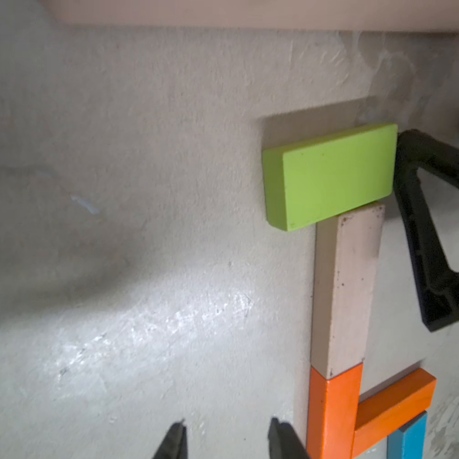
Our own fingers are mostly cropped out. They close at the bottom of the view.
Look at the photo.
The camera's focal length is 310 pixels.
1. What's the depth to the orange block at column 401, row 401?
Somewhere near 226 millimetres.
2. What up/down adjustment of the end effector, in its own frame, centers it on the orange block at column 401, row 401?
The gripper's vertical error to the orange block at column 401, row 401, expressed in its own frame, is 97 millimetres down.
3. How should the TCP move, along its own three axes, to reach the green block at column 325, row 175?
Roughly 35 millimetres to the right, 64 millimetres up and 59 millimetres forward.
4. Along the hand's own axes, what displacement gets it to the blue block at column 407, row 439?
Using the gripper's own axes, the move from the fingertips to the blue block at column 407, row 439 is 141 millimetres to the right, 144 millimetres down and 102 millimetres forward.
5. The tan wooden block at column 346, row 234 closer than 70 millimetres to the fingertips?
no
